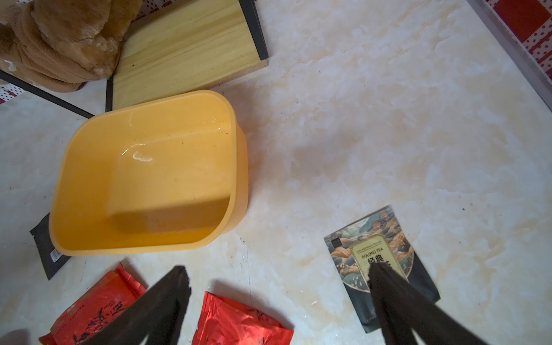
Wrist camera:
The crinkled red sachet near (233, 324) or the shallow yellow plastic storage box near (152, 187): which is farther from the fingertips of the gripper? The shallow yellow plastic storage box.
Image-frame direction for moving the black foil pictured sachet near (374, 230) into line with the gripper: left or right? Left.
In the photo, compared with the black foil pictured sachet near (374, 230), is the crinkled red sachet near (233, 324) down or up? Down.
